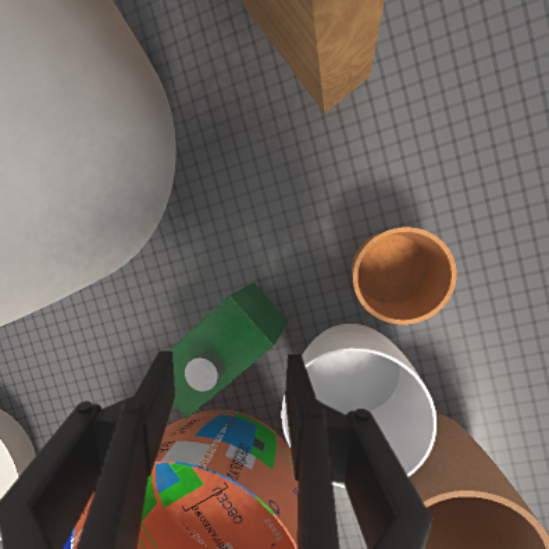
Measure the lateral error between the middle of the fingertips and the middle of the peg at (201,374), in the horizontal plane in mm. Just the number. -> 23
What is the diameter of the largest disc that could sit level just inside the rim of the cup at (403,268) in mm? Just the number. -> 43
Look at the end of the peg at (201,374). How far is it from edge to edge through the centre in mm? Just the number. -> 17
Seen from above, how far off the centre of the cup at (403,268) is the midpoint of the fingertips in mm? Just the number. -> 84
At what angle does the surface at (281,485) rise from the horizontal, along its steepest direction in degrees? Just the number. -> 88
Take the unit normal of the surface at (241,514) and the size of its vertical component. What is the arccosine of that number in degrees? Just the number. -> 0
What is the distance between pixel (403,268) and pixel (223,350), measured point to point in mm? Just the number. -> 119
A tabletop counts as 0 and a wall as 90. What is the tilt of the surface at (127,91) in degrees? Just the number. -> 83
